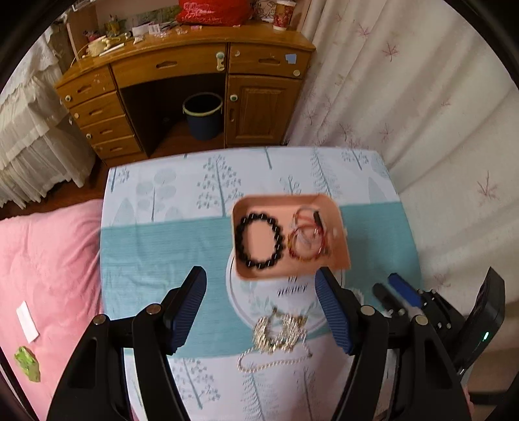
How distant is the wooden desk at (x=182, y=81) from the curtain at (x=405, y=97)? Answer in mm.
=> About 1183 millimetres, straight-line.
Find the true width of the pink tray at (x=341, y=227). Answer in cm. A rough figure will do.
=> Around 18 centimetres across.
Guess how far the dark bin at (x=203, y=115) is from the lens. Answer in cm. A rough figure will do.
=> It's roughly 97 centimetres from the lens.
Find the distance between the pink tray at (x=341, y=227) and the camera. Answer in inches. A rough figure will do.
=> Roughly 12 inches.
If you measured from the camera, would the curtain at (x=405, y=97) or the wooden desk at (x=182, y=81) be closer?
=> Should be the curtain.
